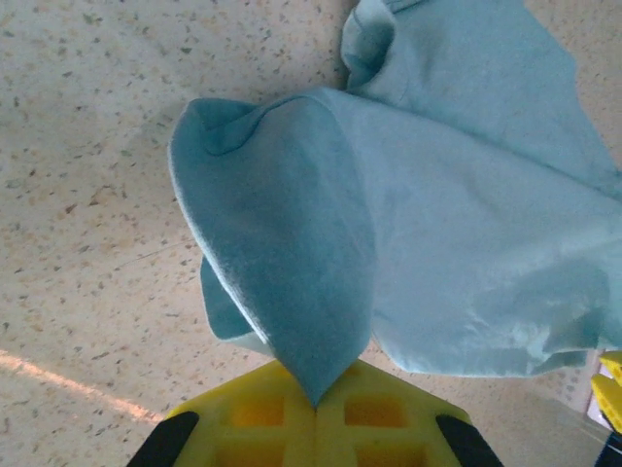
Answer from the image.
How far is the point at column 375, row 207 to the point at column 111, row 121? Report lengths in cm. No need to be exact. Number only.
14
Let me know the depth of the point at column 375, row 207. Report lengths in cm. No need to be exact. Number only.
22
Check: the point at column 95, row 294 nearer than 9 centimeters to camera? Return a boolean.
False
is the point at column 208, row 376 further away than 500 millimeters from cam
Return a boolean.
False
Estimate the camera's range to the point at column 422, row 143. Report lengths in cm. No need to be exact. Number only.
22
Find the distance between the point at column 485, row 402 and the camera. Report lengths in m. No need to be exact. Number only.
0.38
